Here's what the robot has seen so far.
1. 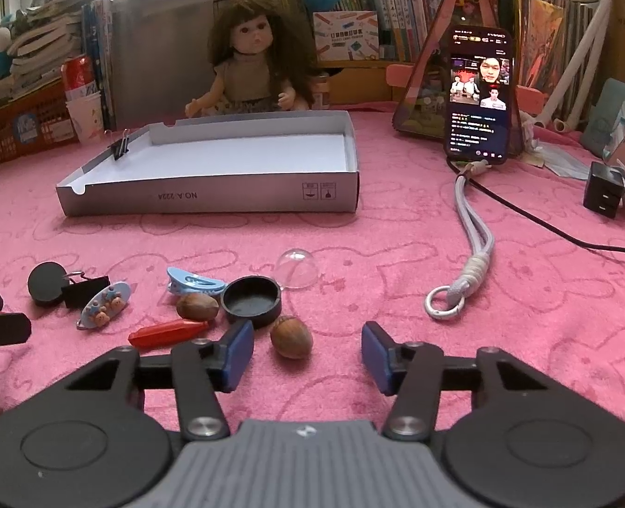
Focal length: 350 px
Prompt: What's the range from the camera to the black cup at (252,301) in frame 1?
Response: Roughly 0.198 metres.

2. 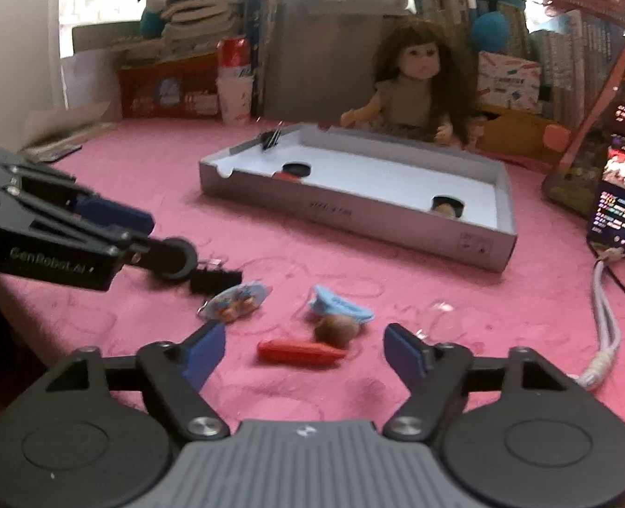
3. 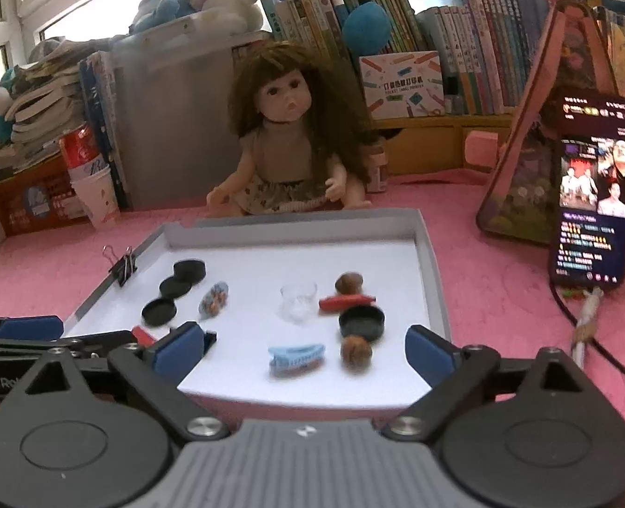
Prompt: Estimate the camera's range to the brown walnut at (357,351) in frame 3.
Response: Looks like 0.222 metres.

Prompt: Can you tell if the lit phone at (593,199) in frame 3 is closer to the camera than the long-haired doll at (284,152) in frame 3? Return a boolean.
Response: True

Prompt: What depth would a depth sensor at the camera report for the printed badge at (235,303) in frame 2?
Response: Close to 0.201 metres.

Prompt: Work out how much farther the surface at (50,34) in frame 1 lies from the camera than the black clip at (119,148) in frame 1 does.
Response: It's 0.061 metres deeper.

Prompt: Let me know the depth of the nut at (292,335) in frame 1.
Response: 0.162 metres, roughly.

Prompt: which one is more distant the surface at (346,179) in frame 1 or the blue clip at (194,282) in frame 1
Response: The surface at (346,179) in frame 1 is deeper.

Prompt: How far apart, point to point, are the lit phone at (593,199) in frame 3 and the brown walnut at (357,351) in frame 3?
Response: Straight line: 0.234 metres.

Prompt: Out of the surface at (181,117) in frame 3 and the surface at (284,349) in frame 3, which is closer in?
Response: The surface at (284,349) in frame 3 is closest.

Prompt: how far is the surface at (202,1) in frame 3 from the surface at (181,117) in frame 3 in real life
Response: 0.231 metres or so.

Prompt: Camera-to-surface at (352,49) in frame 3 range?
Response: I'd estimate 0.439 metres.

